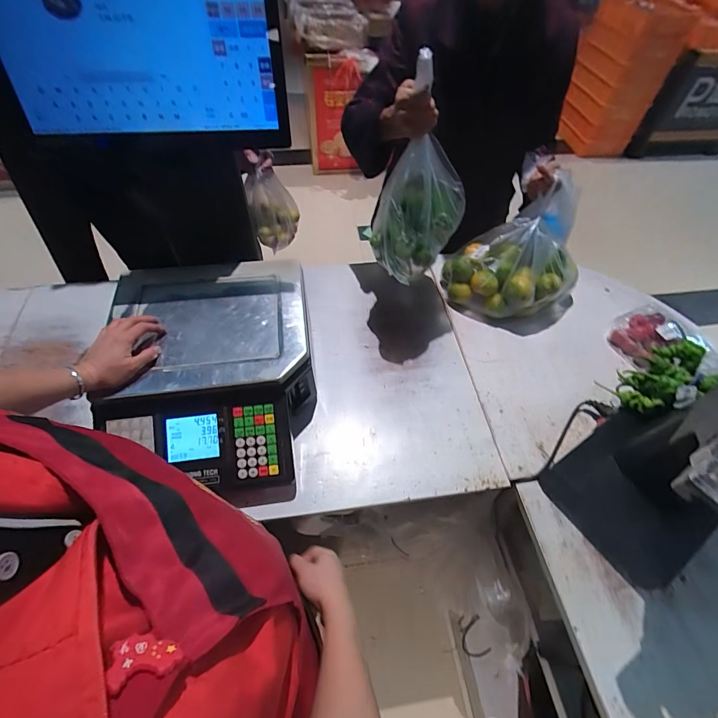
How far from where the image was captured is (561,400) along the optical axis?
30.52 inches

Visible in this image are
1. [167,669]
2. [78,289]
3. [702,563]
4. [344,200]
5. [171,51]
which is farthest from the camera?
[344,200]

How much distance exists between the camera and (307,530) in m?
0.96

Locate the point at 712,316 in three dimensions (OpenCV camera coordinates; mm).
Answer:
(1879, -228, 2020)

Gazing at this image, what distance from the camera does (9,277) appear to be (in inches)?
35.11

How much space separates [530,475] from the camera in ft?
2.26

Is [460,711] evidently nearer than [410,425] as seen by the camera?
No

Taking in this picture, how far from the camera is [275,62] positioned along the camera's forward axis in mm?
528

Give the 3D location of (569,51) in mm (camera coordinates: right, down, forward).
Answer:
(418, -610, 755)

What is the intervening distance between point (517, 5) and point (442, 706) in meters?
1.63

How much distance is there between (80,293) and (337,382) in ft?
2.19

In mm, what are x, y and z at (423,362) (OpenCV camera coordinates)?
(141, 7, 827)

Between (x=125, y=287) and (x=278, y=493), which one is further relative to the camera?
(x=125, y=287)

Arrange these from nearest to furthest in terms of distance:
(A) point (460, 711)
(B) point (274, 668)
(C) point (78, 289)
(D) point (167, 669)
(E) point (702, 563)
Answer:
(D) point (167, 669) → (B) point (274, 668) → (E) point (702, 563) → (C) point (78, 289) → (A) point (460, 711)

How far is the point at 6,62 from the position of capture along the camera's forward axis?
483 mm

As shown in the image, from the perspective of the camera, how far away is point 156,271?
2.489 ft

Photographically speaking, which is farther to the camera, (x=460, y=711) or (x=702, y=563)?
(x=460, y=711)

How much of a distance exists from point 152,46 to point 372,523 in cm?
104.8

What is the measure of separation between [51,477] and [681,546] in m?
0.77

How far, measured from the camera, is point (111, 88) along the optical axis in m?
0.52

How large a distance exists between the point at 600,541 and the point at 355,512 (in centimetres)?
57.0

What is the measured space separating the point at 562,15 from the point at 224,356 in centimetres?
85.6

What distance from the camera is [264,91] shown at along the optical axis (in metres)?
0.55
